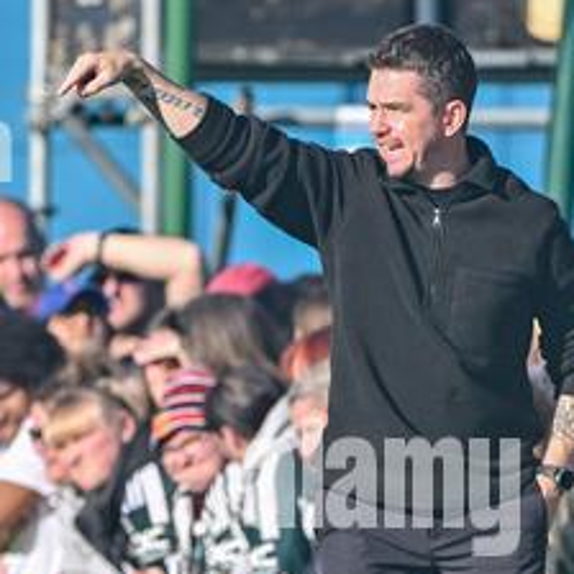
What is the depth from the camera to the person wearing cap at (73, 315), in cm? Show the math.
Edge pixels: (87, 272), (87, 371)
True size across the line of sight ~ 37.2 cm
Size in the image = 371 - 272 = 99 px
Focal length ~ 4130 px
Depth = focal length * true size / size in the image = 4130 * 37.2 / 99 = 1551.9 cm
